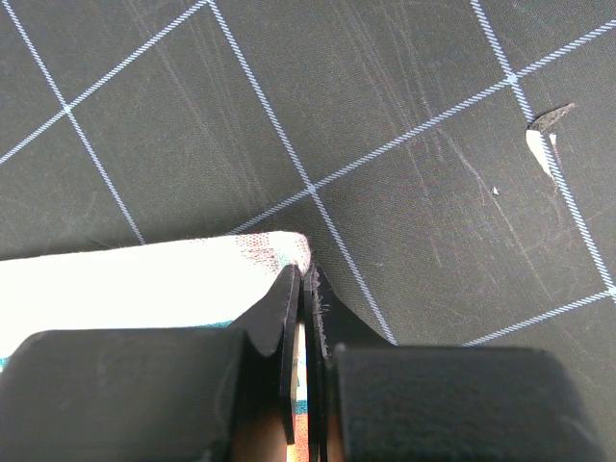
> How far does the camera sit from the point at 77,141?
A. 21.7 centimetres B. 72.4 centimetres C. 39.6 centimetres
A. 21.7 centimetres
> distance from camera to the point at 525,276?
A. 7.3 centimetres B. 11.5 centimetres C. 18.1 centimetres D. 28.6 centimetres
C. 18.1 centimetres
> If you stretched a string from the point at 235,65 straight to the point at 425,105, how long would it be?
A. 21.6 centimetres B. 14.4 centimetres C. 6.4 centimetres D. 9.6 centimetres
D. 9.6 centimetres
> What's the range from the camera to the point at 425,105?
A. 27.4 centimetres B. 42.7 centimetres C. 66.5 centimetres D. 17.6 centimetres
D. 17.6 centimetres
